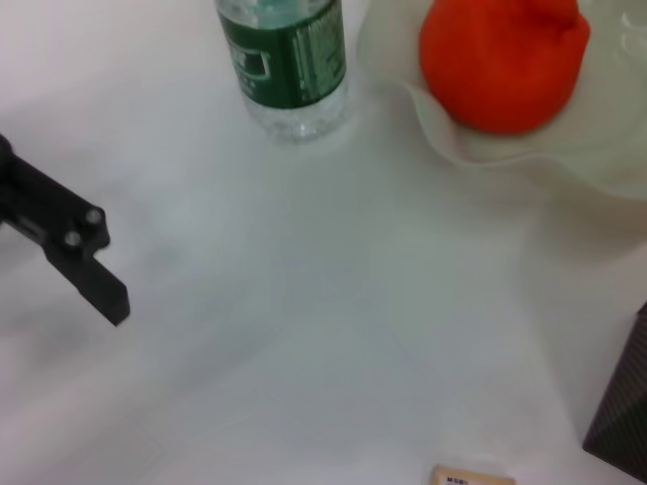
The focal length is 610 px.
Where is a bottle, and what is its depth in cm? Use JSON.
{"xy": [286, 42], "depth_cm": 28.1}
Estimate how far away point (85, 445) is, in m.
0.27
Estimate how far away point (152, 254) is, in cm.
31.8
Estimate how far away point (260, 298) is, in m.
0.30
